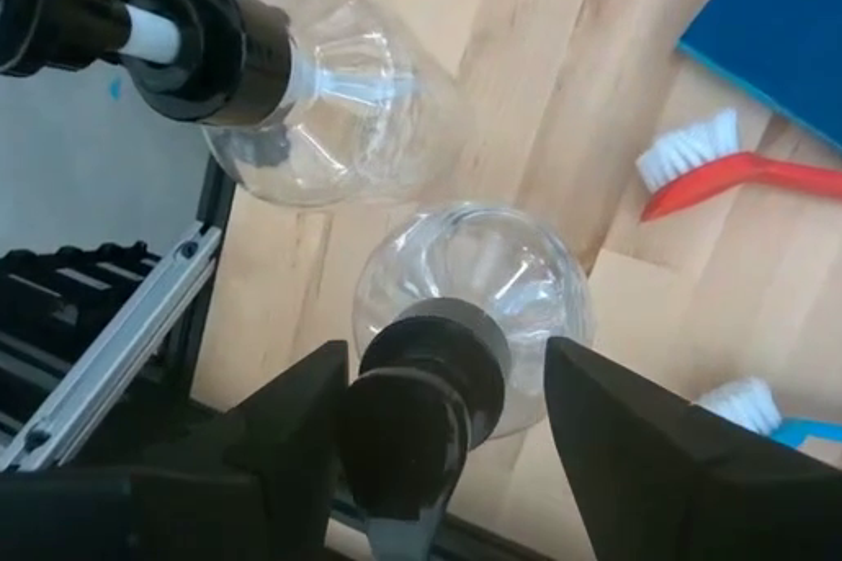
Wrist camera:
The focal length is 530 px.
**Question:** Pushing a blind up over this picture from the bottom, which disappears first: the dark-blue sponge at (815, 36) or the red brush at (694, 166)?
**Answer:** the red brush

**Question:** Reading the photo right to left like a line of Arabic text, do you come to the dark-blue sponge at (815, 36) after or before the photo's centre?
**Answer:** before

